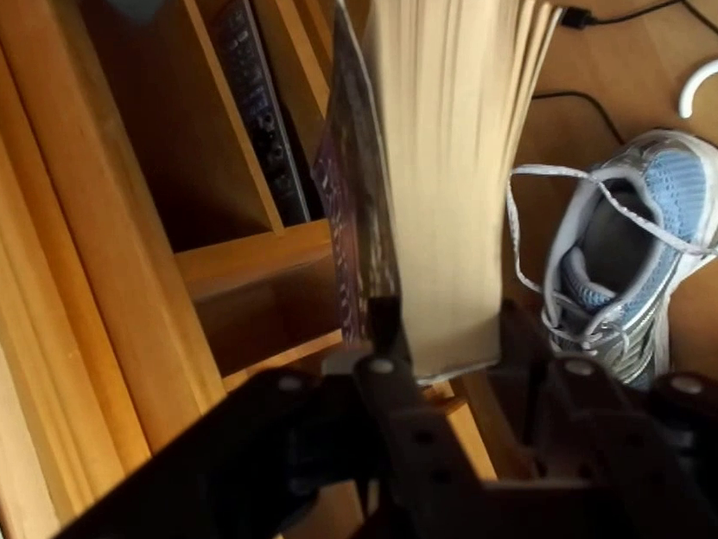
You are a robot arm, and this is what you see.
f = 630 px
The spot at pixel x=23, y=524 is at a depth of 27.7 cm.
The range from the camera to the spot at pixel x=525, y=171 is 54.3 cm.
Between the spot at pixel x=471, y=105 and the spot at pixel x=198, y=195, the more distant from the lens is the spot at pixel x=198, y=195.
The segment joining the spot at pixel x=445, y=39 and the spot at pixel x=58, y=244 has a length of 21.6 cm.
